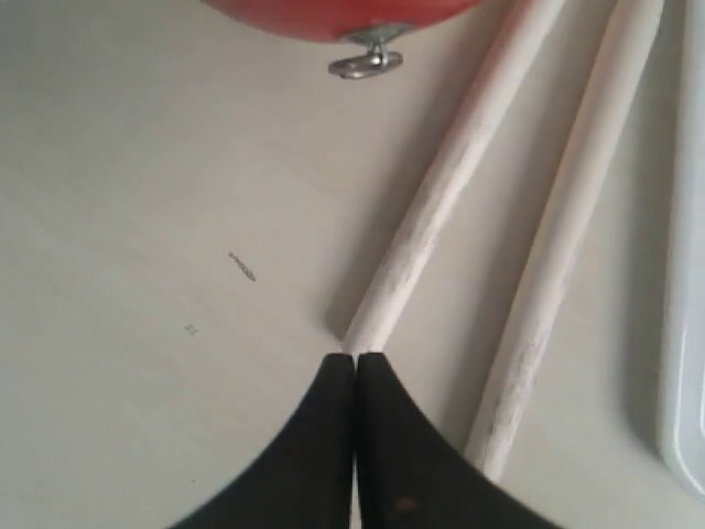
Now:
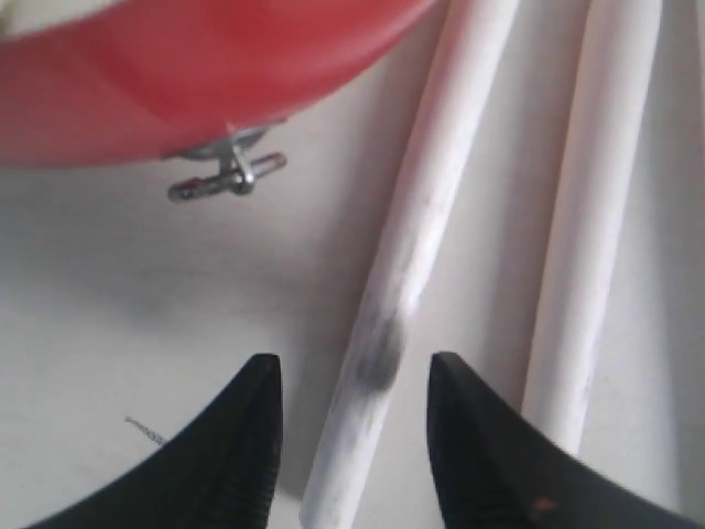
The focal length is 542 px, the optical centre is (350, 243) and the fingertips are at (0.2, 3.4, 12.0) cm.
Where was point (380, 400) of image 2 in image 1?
[419, 261]
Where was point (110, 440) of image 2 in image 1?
[213, 268]
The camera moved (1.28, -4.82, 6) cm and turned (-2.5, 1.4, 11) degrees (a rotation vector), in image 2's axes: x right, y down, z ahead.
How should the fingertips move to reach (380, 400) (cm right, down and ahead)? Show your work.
Match in image 1: (419, 261)
Lens distortion: small
Without the rotation = (419, 261) rotated by (2.5, -1.4, -11) degrees = (406, 225)
Parallax in y = 225 - 400 = -175 px
Pixels from centre = 225 - 243 = -18 px
Depth = (focal length * move down - pixels from centre * move ahead) / parallax = (542 * (-4.82) - (-18) * 6) / (-175) = (-2612.44 - (-108)) / (-175) = -2504.44 / (-175) = 14.3 cm
Right of the camera = (x - centre x) * depth / focal length = (380 - 350) * 14.3 / 542 = 0.8 cm
Down from the camera = (y - centre y) * depth / focal length = (400 - 243) * 14.3 / 542 = 4.1 cm
Offset = (right, down, depth) - fingertips = (0.8, 4.1, 14.3) - (0.2, 3.4, 12.0) = (0.6, 0.7, 2.3) cm
Would closing now pinch that exact spot? no
